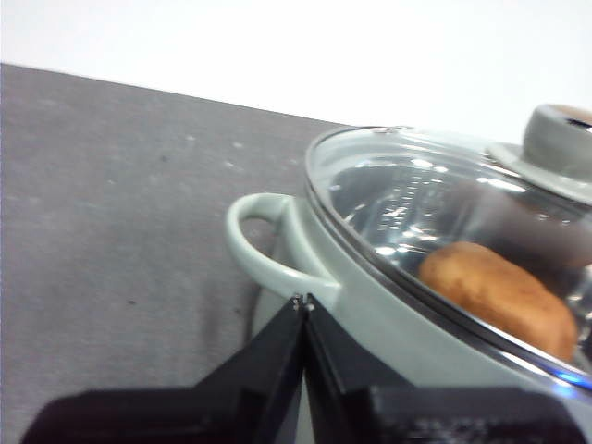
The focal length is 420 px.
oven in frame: No
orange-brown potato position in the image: (499, 297)
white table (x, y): Can't see any white table
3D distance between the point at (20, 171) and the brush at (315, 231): Not found
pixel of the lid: (416, 204)
